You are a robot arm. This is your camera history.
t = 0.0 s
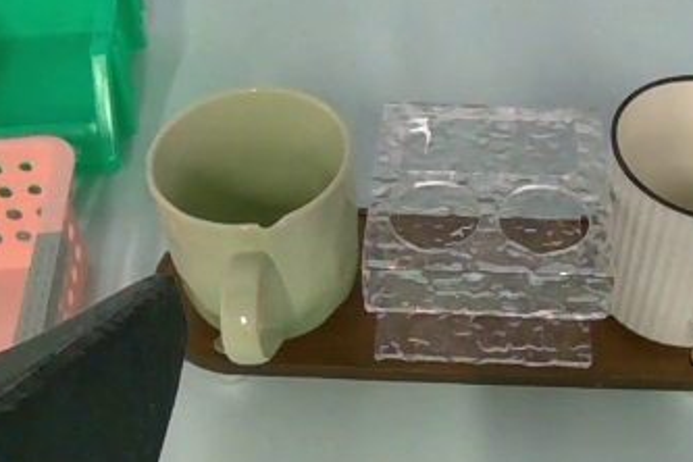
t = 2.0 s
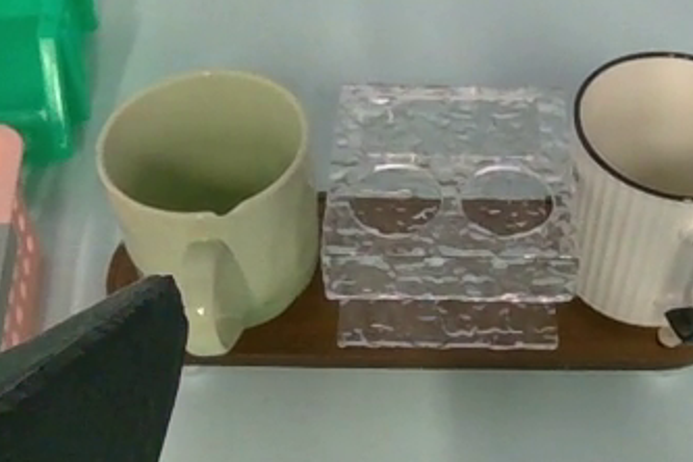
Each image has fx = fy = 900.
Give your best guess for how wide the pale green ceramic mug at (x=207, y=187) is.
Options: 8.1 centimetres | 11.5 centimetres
8.1 centimetres
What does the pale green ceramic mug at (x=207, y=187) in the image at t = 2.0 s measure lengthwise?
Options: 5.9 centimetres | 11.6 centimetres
11.6 centimetres
